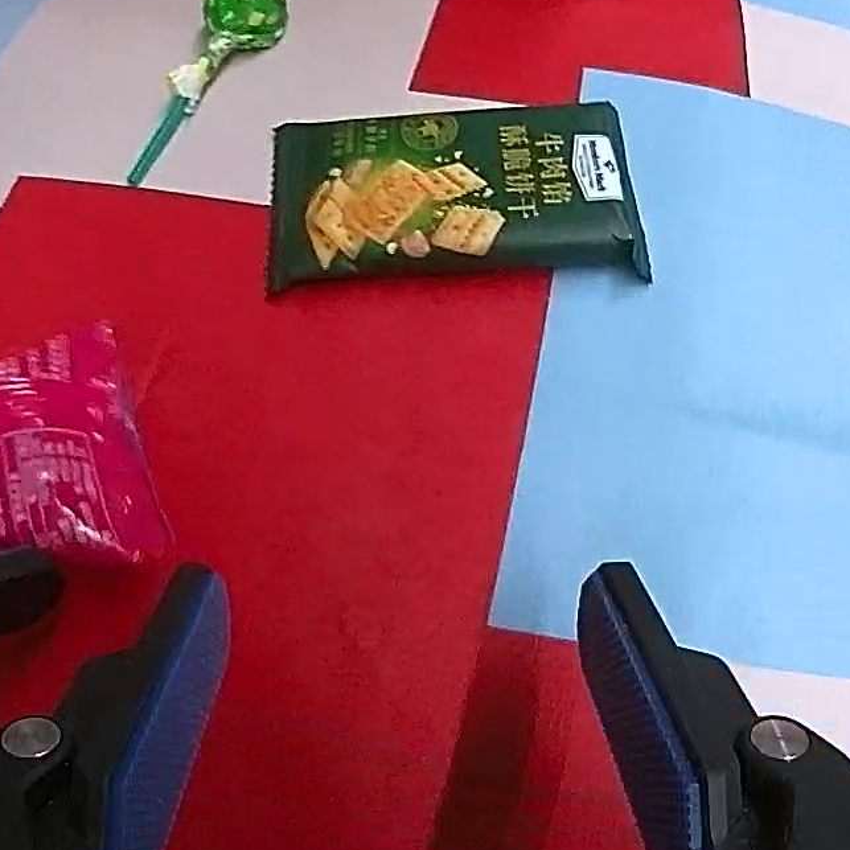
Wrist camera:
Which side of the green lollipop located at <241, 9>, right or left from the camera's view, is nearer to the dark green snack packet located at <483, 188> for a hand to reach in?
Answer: right
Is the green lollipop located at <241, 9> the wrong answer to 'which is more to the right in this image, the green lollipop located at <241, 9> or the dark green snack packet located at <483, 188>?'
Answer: yes
